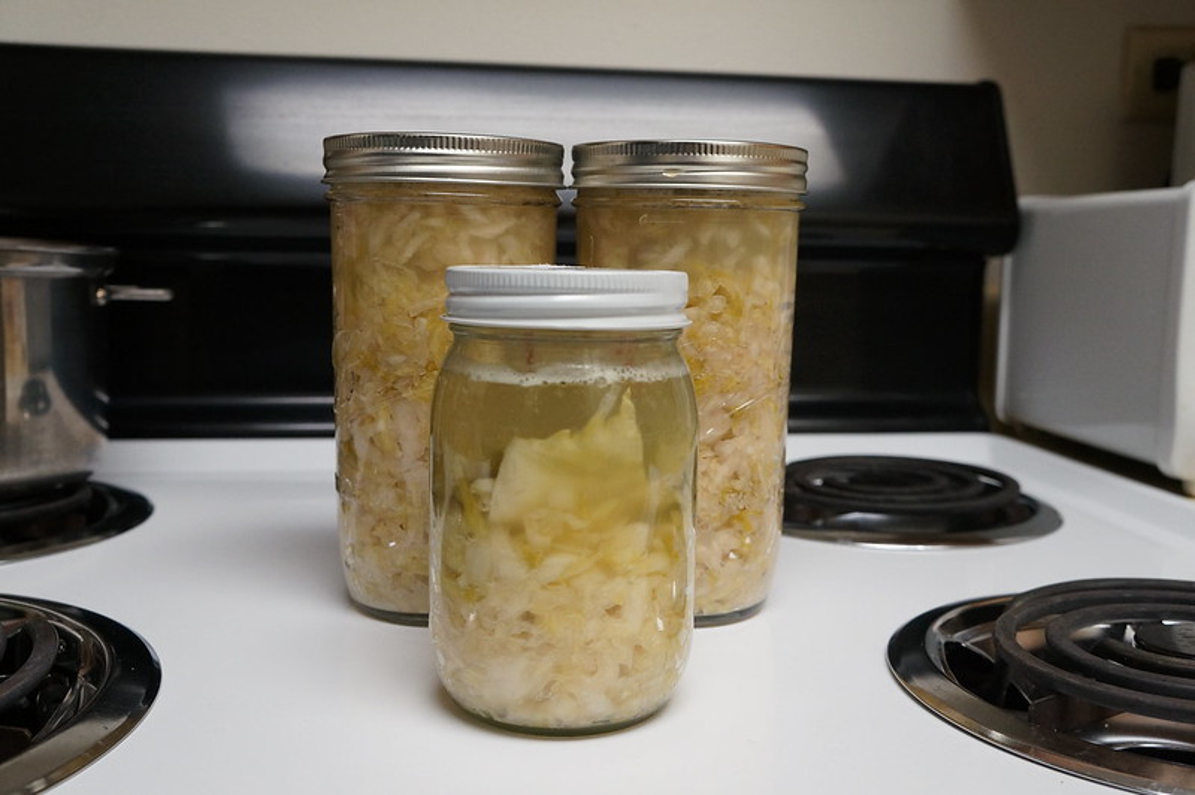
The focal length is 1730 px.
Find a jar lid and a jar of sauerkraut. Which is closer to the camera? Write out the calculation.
Jar lid: pixel (566, 298), depth: about 56.7 cm
Jar of sauerkraut: pixel (405, 326), depth: about 67.2 cm
Comparison: 56.7 < 67.2
Closer to the camera: jar lid
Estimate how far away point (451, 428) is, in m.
0.598
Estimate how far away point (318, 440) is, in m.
0.984
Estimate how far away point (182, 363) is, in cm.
97.5
